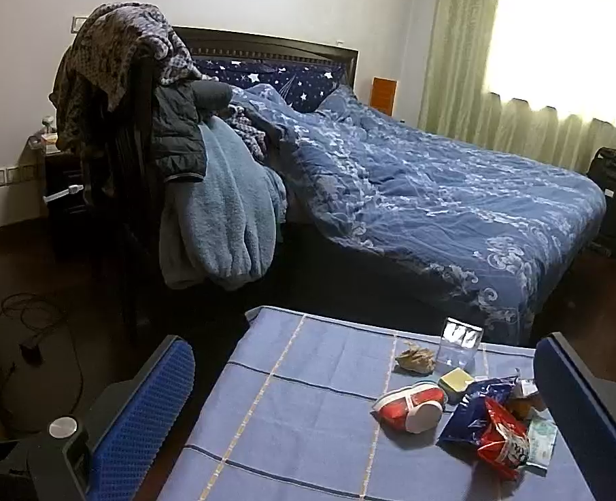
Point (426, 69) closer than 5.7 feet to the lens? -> No
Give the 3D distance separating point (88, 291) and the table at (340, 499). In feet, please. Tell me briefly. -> About 4.9 feet.
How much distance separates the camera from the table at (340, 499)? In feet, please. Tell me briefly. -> 1.3 feet.
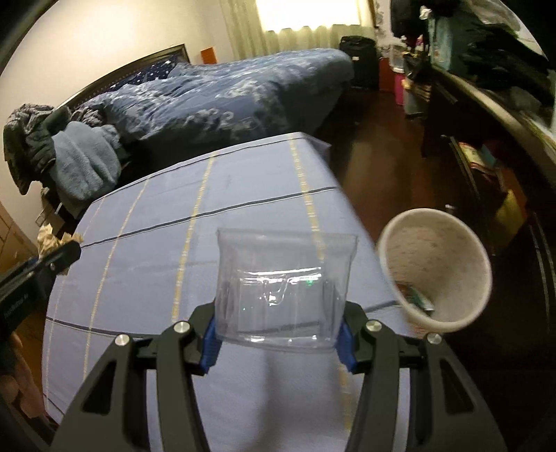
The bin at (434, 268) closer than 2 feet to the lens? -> Yes
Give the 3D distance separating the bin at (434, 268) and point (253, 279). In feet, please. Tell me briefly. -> About 1.5 feet.
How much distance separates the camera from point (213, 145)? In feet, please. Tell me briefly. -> 1.7 feet.
